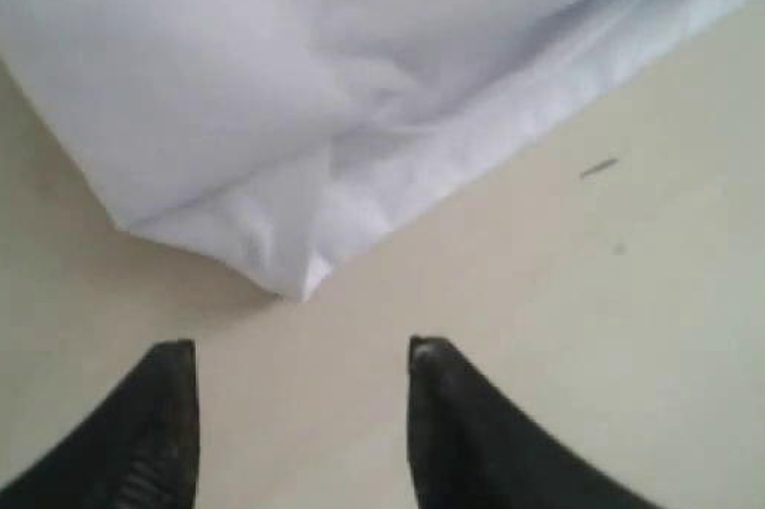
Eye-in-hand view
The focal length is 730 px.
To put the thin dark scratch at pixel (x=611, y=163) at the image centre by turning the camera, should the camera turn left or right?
right
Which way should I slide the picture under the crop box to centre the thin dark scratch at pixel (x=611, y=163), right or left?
left
